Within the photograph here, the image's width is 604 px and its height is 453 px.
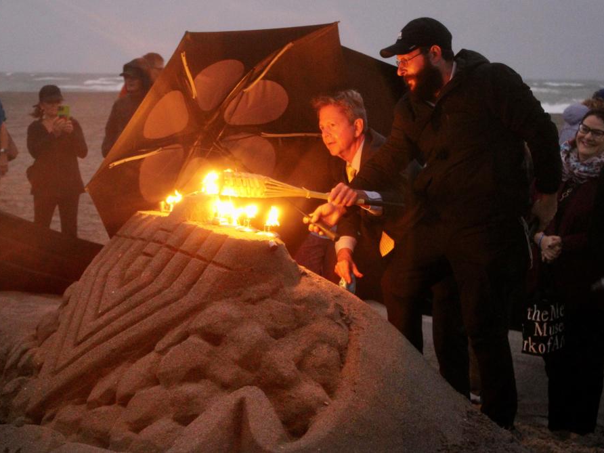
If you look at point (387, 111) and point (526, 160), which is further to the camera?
point (387, 111)

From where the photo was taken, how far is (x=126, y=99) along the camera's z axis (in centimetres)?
657

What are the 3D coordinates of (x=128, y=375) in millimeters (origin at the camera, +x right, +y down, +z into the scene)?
(-760, 652, 3051)

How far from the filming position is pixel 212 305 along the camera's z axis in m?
3.14

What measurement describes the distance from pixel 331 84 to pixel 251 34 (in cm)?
73

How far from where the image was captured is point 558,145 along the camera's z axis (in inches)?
126

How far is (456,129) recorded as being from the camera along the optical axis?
3401 millimetres

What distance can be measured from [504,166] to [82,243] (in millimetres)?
4200

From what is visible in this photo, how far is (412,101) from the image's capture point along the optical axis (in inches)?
142

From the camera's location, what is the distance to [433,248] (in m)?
3.53

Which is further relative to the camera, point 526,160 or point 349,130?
point 349,130

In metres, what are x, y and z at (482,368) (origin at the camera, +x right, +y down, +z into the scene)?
(0.89, 0.69, 3.41)

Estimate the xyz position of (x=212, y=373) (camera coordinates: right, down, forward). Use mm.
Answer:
(-377, 623, 2953)

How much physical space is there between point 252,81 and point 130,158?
3.23 feet

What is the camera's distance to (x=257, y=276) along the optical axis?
322 centimetres

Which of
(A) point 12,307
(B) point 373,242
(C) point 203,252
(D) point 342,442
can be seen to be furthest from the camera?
(A) point 12,307

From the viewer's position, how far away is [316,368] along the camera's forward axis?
3.08 m

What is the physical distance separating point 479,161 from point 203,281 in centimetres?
144

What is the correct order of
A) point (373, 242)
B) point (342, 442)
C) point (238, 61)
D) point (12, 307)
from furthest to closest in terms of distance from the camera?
point (12, 307) > point (238, 61) > point (373, 242) > point (342, 442)

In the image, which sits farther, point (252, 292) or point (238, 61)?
point (238, 61)

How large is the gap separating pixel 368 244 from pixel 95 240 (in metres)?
6.98

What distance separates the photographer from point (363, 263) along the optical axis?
6185mm

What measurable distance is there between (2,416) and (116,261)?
3.10 ft
